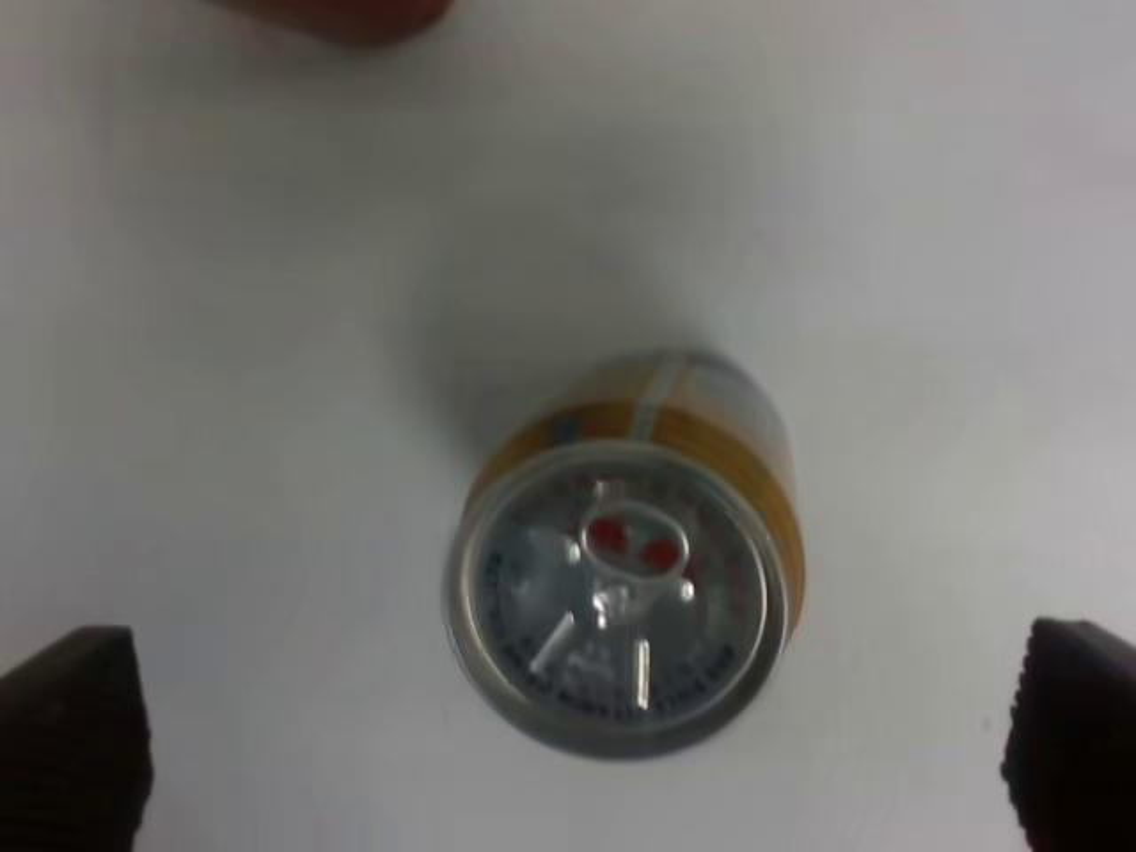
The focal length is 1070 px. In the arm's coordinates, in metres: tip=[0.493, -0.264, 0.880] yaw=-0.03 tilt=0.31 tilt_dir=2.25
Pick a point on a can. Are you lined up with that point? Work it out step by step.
Can: at (620, 561)
Where the gripper would land: (669, 551)
Error right in the image ≈ -0.009 m
Error up in the image ≈ -0.002 m
Image right, in the arm's axes = (cos(yaw), sin(yaw)) = (cos(-0.03), sin(-0.03)) = (1.000, -0.030)
Image up, in the arm's axes = (-sin(yaw), cos(yaw)) = (0.030, 1.000)
Move = error right × image right + error up × image up = -0.009 × (1.000, -0.030) + (-0.002) × (0.030, 1.000) = (-0.009, -0.002) m
New position = tip + move = (0.493, -0.264) + (-0.009, -0.002) = (0.484, -0.266) m
Distance to move = √((-0.009)² + (-0.002)²) = 0.009 m
Lined up (within 0.02 m)? 0.009 < 0.02, so yes
